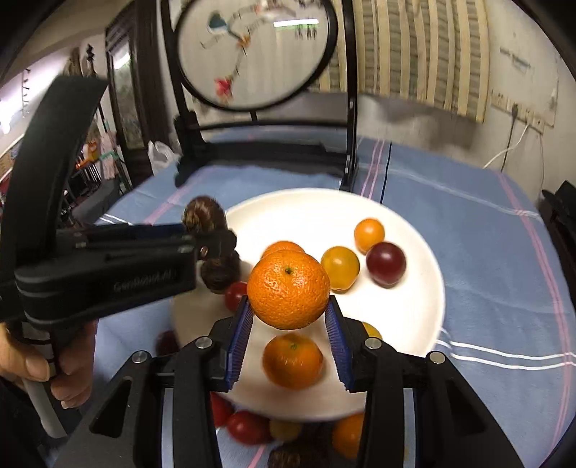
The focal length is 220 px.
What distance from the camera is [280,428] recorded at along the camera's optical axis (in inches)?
4.46

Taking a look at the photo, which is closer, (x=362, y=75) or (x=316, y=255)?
(x=316, y=255)

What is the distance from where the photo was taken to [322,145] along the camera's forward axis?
0.338 m

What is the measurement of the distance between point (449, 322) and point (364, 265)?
0.112 metres

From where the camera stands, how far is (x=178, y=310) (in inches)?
6.77

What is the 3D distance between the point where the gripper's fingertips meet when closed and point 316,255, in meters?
0.120

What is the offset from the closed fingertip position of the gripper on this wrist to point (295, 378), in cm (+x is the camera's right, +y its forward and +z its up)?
(0.3, 0.1, -5.4)

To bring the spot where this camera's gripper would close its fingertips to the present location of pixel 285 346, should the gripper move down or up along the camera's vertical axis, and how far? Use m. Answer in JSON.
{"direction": "down", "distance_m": 0.033}

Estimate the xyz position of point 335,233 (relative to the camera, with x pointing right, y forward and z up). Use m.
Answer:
(0.055, 0.261, 0.013)

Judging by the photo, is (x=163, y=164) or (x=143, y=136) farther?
(x=143, y=136)

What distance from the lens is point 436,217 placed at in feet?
0.924

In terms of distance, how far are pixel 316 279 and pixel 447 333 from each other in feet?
0.540

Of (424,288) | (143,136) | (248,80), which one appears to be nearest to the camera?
(424,288)

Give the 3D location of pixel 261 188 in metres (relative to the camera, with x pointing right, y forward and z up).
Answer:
(-0.047, 0.367, 0.096)

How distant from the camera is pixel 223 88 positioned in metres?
0.310

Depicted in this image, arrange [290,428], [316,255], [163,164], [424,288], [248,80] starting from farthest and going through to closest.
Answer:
[163,164] > [248,80] > [316,255] > [424,288] > [290,428]

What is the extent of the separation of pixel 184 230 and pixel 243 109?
0.927 ft

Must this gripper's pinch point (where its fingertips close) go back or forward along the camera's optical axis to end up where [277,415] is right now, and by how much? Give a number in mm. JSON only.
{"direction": "back", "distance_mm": 20}

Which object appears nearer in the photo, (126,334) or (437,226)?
(126,334)

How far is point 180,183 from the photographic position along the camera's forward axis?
16.39 inches

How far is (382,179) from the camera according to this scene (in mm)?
365

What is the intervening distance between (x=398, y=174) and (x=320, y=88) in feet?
1.900

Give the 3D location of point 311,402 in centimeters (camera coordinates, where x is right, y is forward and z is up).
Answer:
(1.5, 12.4, -10.8)

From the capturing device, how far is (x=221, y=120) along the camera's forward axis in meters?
1.135

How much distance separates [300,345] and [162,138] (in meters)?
1.637

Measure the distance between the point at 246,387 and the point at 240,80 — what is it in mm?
417

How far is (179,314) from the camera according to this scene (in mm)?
170
